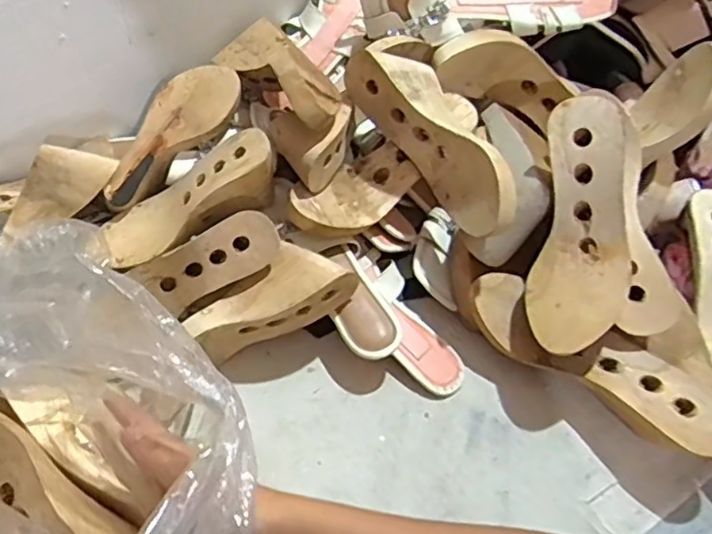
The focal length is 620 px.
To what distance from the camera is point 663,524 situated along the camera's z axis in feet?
1.995

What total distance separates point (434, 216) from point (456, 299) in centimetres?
10.2

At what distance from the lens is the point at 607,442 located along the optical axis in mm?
653

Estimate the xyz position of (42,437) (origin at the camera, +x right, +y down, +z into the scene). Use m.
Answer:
(-0.221, 0.120, 0.421)

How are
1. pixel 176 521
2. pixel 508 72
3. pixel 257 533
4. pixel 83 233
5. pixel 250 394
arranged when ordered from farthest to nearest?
pixel 508 72 > pixel 250 394 > pixel 83 233 > pixel 257 533 > pixel 176 521

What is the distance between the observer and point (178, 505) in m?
0.287

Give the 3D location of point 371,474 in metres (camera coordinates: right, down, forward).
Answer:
(0.008, 0.186, 0.601)

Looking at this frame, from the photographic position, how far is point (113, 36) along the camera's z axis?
2.087 ft

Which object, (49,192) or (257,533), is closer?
(257,533)

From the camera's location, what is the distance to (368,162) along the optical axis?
691 mm

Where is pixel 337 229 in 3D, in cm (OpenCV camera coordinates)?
(-2.3, -4.0, 64.7)

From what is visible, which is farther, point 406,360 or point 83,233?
point 406,360

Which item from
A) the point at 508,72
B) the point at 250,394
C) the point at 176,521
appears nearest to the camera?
the point at 176,521

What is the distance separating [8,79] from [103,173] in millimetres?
144

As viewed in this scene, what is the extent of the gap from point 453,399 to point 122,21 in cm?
52.4

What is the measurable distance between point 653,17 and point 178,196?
58.0 centimetres

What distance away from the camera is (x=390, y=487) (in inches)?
23.55

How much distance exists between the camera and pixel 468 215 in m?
0.620

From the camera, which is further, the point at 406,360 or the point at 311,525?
the point at 406,360

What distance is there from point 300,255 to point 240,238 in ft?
0.202

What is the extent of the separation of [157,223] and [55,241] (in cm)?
12.7

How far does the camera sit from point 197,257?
23.41 inches

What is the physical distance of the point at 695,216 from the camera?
70.8 cm
